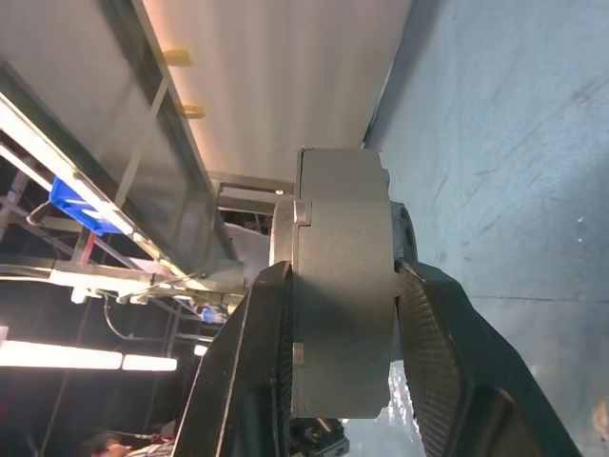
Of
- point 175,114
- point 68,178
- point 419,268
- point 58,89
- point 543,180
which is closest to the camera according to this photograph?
point 419,268

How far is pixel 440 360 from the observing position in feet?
0.221

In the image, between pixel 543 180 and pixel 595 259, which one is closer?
pixel 595 259

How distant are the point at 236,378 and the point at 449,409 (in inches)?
1.44

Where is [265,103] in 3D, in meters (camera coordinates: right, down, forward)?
(-0.074, -0.280, 0.826)

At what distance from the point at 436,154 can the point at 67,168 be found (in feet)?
1.475

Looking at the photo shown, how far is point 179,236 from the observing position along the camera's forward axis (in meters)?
0.941

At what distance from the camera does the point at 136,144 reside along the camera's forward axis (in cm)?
64.3

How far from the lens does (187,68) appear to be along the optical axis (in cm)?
74.9

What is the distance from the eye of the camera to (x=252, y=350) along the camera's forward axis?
0.215ft

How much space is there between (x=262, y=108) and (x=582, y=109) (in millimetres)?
730

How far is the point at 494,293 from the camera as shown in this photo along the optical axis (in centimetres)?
22.8

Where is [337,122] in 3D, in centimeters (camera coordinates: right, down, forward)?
(8.6, -24.5, 85.0)

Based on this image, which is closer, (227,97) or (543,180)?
(543,180)

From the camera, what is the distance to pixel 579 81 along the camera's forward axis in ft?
0.589

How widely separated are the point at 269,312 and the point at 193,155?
2.964 ft

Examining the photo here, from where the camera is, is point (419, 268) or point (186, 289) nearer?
point (419, 268)

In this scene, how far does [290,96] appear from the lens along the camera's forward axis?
0.803 metres

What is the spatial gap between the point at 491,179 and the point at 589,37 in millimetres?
93

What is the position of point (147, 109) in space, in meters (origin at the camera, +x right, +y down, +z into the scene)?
(-0.271, -0.218, 0.669)

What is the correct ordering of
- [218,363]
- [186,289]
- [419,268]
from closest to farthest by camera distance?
[218,363], [419,268], [186,289]

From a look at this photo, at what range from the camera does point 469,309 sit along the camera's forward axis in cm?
7.2

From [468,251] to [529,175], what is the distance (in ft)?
0.253
